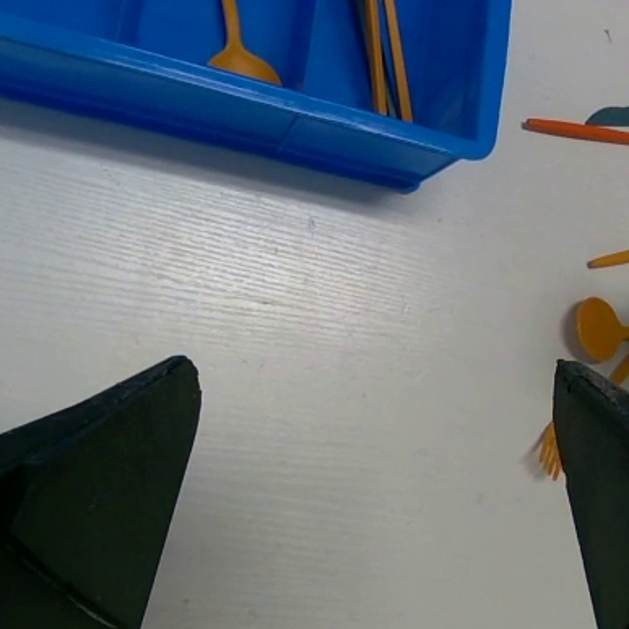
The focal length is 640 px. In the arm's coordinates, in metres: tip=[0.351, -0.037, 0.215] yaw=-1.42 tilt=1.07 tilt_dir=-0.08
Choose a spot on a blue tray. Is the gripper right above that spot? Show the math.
Blue tray: pixel (80, 10)
Spot straight below the gripper: (235, 382)
Offset right in the image ≈ -0.086 m
Offset up in the image ≈ 0.185 m
Image right, in the arm's axes = (cos(yaw), sin(yaw)) = (cos(-1.42), sin(-1.42)) = (0.150, -0.989)
Image up, in the arm's axes = (-sin(yaw), cos(yaw)) = (0.989, 0.150)
Move = offset right · image right + offset up · image up = -0.086 · (0.150, -0.989) + 0.185 · (0.989, 0.150) = (0.170, 0.113) m
New position = tip + move = (0.351, -0.037) + (0.170, 0.113) = (0.521, 0.076) m
Length of the move = √(0.170² + 0.113²) = 0.204 m
Lined up (within 0.02 m)? 0.204 ≥ 0.02, so no
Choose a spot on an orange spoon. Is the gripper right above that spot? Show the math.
Orange spoon: pixel (600, 332)
Spot straight below the gripper: (235, 382)
Offset right in the image ≈ 0.228 m
Offset up in the image ≈ 0.034 m
Image right, in the arm's axes = (cos(yaw), sin(yaw)) = (cos(-1.42), sin(-1.42)) = (0.150, -0.989)
Image up, in the arm's axes = (-sin(yaw), cos(yaw)) = (0.989, 0.150)
Move = offset right · image right + offset up · image up = 0.228 · (0.150, -0.989) + 0.034 · (0.989, 0.150) = (0.068, -0.220) m
New position = tip + move = (0.351, -0.037) + (0.068, -0.220) = (0.419, -0.257) m
Length of the move = √(0.068² + (-0.220)²) = 0.230 m
Lined up (within 0.02 m)? 0.230 ≥ 0.02, so no
